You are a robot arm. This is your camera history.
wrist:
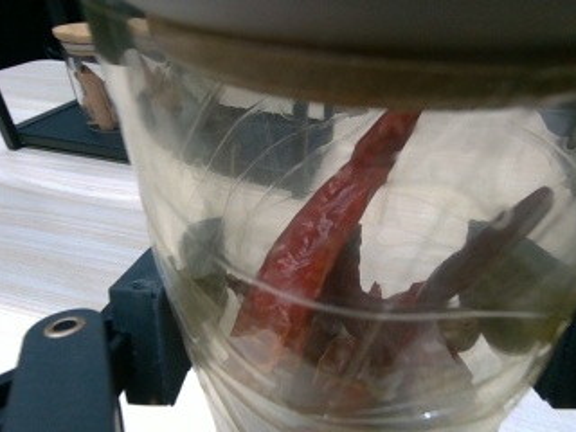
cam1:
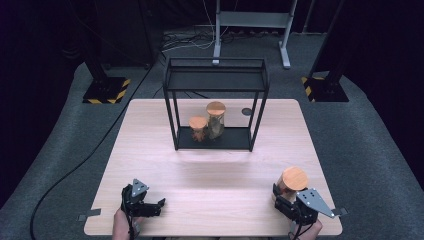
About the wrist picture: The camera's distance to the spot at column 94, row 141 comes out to 37.2 cm.
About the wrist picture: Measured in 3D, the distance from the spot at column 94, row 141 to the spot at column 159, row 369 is 35.0 cm.
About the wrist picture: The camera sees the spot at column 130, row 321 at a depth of 7.2 cm.
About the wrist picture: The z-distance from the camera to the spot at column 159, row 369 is 7.4 cm.
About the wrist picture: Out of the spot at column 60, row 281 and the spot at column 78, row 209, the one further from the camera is the spot at column 78, row 209.
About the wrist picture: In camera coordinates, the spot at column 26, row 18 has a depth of 144.9 cm.
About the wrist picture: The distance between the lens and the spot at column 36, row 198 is 32.4 cm.
